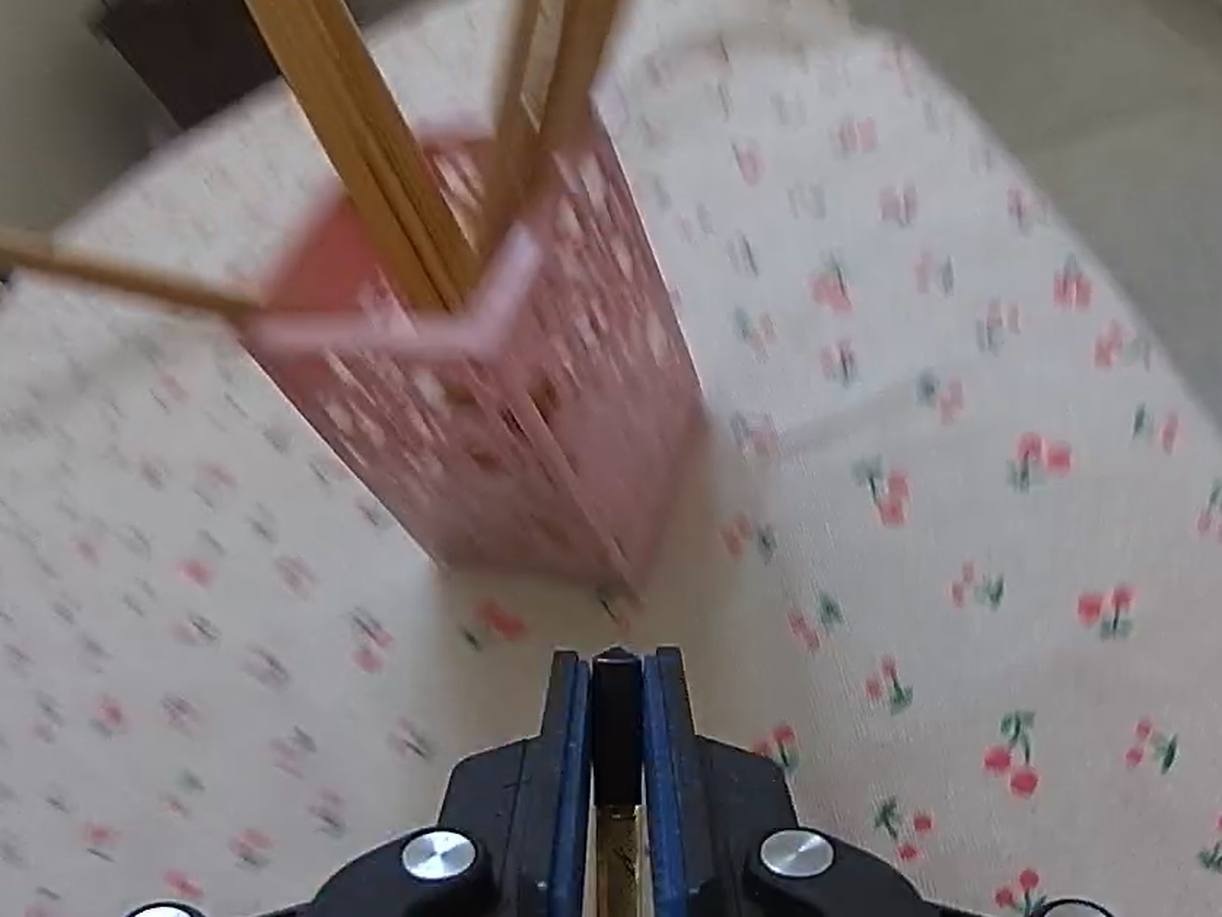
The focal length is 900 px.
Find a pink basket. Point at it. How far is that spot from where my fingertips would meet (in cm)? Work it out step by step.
Where the fingertips would meet: at (624, 710), depth ≈ 12.9 cm
Pink basket: at (524, 429), depth ≈ 18.2 cm
Forward = object depth - fingertip depth = 18.2 - 12.9 = 5.3 cm
Right of the fingertips ≈ -2.0 cm
Down from the fingertips ≈ -4.3 cm
Straight-line distance = √(forward² + right² + down²) = √(5.3² + (-2.0)² + (-4.3)²) = 7.1 cm
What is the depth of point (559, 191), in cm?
17.9
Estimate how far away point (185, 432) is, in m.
0.347
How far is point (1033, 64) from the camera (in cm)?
69.6
